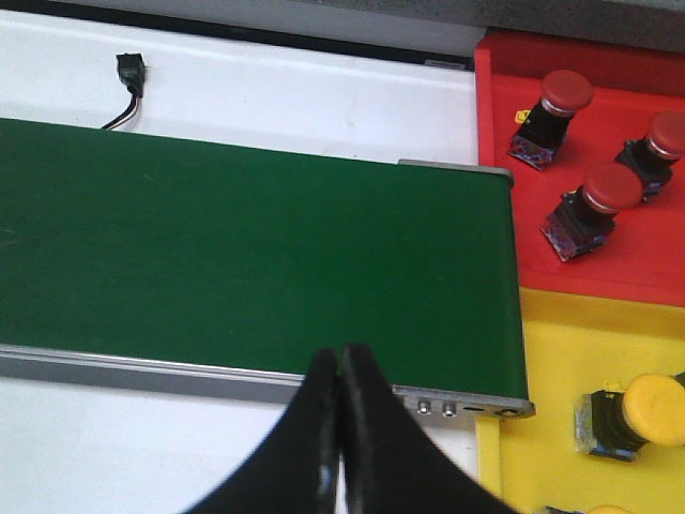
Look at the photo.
Point to the yellow tray, then give the depth in meters. If something is missing from the image, reply "skip".
=> (556, 354), 0.366 meters
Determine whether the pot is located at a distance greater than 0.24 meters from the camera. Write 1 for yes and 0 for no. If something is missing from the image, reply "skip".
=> skip
Tell me the distance from the viewpoint to point (19, 129). Report lengths in meters. Reply in plain English.
=> About 0.343 meters.
Need depth of point (135, 244) from the camera. Report lengths in meters. Reply in plain English.
=> It's about 0.311 meters away.
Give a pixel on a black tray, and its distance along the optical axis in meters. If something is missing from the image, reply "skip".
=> skip
